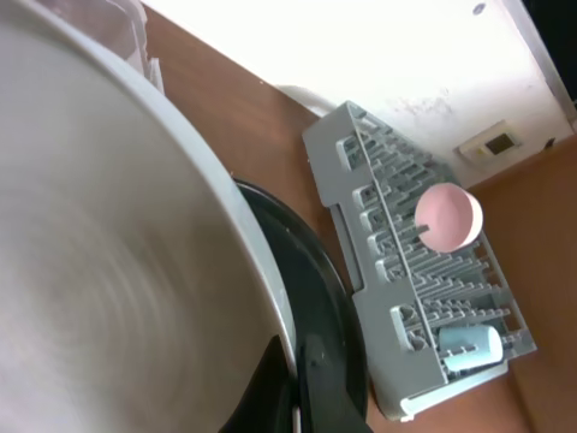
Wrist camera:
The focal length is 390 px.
Q: In this picture, how far from the camera is point [451, 176]? A rough figure will do. Answer in a sentence.
A: Point [451, 176] appears at a camera distance of 39 in.
Q: Order the plate near [57, 241] and point [510, 153] by distance to the camera: which is closest? Answer in a sentence.
A: In the depth comparison of the plate near [57, 241] and point [510, 153], the closer one is the plate near [57, 241].
Q: Measure how much further back point [307, 116] is relative to point [54, 173]. A rough figure will do. Answer in a sentence.
A: Behind point [54, 173], at a greater camera distance, sits point [307, 116], by 26 in.
Q: Which object has the greater depth, point [204, 261] or point [374, 401]? Answer in a sentence.
A: Given point [204, 261] and point [374, 401], the farther one from the lens is point [374, 401].
Q: Find the depth of point [100, 160]. A rough figure will do. Answer in a sentence.
A: Point [100, 160] is at a depth of 4 in.
